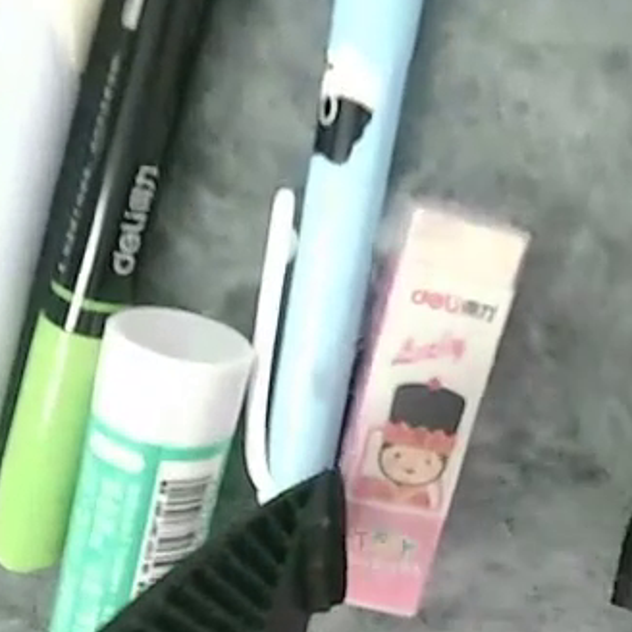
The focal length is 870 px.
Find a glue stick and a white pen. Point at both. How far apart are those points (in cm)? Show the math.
Glue stick: pixel (143, 463), depth ≈ 11.3 cm
White pen: pixel (8, 214), depth ≈ 11.7 cm
Difference across the image ≈ 3.8 cm
Depth difference = 11.7 - 11.3 = 0.4 cm
Distance = sqrt(difference across the image^2 + depth difference^2) = sqrt(3.8^2 + 0.4^2) = 3.8 cm
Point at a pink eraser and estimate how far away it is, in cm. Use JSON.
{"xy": [432, 395], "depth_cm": 11.5}
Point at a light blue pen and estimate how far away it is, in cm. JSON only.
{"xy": [355, 157], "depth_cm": 11.3}
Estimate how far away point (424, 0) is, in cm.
11.6
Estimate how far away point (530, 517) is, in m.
0.137
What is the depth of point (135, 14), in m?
0.108
